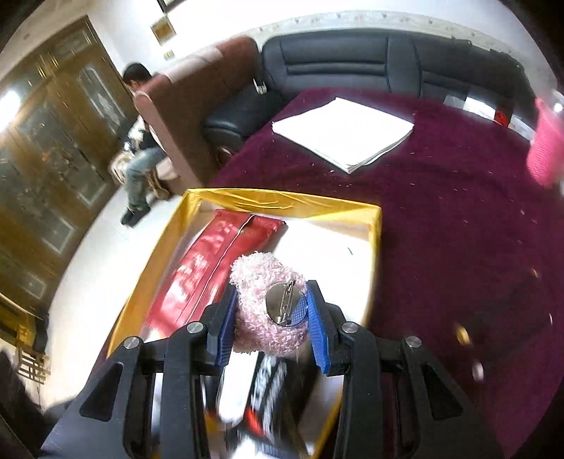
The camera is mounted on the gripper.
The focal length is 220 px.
The depth of the spot at pixel (157,112) is 0.854 m.
From the look of it, the pink fluffy brooch at pixel (261,281) is 0.106 m from the camera.
The distance from the camera to the spot at pixel (130,279) is 1.332 m.
Going straight from the maroon cloth at pixel (458,219) to the pink fluffy brooch at pixel (261,281) covers 0.222 m.
Behind the maroon cloth at pixel (458,219), at a greater camera distance, sits the spot at pixel (324,174), by 0.091 m.
Taking the spot at pixel (249,222) as the reference, the spot at pixel (263,110) is farther away by 0.868 m.
